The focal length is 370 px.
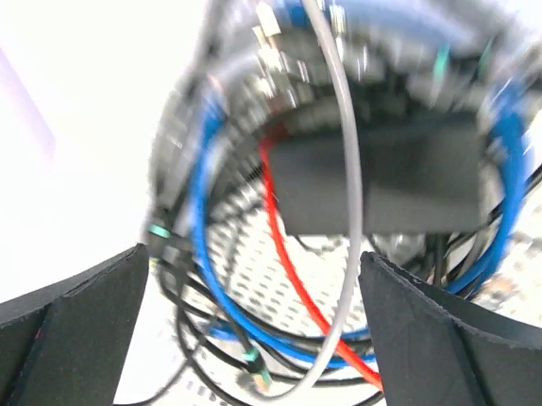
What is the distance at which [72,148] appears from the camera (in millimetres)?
297

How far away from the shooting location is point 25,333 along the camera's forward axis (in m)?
0.075

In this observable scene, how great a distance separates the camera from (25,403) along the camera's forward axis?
7.4cm

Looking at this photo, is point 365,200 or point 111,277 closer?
point 111,277

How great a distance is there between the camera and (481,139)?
0.169 metres

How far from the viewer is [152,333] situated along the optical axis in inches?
11.88

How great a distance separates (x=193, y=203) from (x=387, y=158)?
11.8 centimetres

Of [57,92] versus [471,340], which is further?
[57,92]

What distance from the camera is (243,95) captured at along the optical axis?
21.8cm

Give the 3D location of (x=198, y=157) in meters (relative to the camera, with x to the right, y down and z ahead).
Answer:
(-0.044, -0.028, 0.225)

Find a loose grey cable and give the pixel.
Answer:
[349, 174]

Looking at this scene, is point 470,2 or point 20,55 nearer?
point 470,2

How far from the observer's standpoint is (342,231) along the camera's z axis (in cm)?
20.6

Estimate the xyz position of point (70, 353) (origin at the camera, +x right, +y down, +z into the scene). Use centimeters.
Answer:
(-5.1, 3.8, 9.1)

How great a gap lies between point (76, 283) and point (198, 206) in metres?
0.127

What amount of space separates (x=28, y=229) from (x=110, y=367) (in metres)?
0.259

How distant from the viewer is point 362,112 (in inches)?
8.17

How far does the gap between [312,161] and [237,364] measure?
188mm
